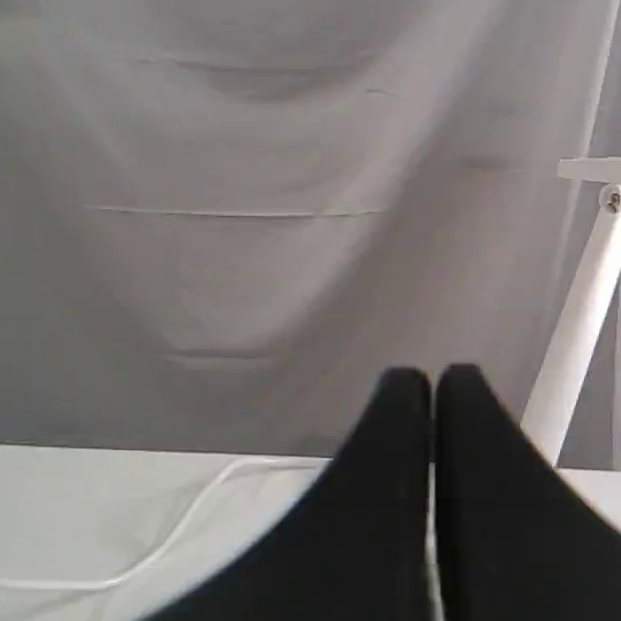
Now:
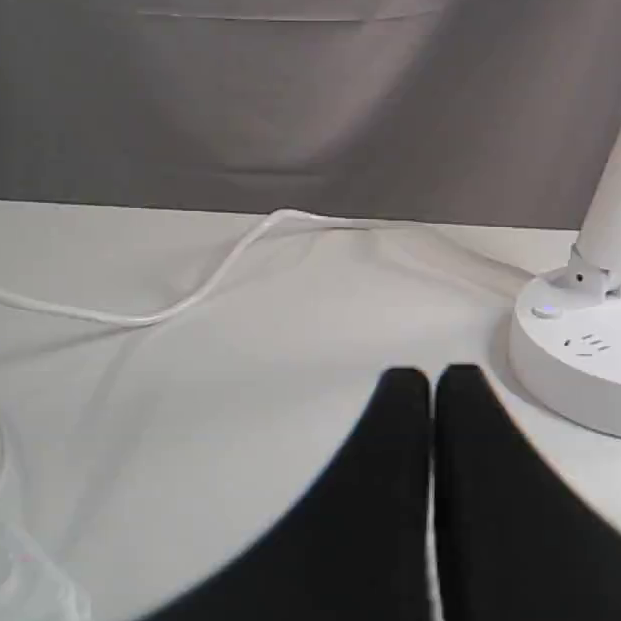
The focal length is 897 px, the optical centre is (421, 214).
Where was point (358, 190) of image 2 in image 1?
[304, 373]
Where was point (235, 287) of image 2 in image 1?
[193, 538]
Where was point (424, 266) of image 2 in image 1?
hidden
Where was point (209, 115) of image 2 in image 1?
[163, 303]
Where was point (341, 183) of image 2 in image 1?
[288, 367]
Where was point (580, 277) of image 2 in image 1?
hidden
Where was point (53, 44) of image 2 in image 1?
[17, 237]
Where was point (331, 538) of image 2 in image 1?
on the gripper
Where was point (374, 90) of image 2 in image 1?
[321, 281]
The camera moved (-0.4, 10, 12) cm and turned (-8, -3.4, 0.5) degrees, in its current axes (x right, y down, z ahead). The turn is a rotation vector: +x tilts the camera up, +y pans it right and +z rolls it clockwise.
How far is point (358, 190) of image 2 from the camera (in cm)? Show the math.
Same point in image 1: (304, 373)
Lens distortion: small
With the camera's turn undone = (304, 373) rotated by (8, 3.4, -0.5) degrees = (360, 246)
Disparity in y = 246 − 190 = 56 px
Pixels from centre = 246 − 214 = 32 px
Depth = (focal length × move down − pixels from centre × move ahead) ÷ disparity = (897 × 10 − 32 × 12) ÷ 56 = (8970 − 384) ÷ 56 = 8586 ÷ 56 = 153.3 cm
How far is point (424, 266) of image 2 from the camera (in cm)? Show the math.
Same point in image 1: hidden, so can't triangulate
Estimated depth ≈ 64.4 cm
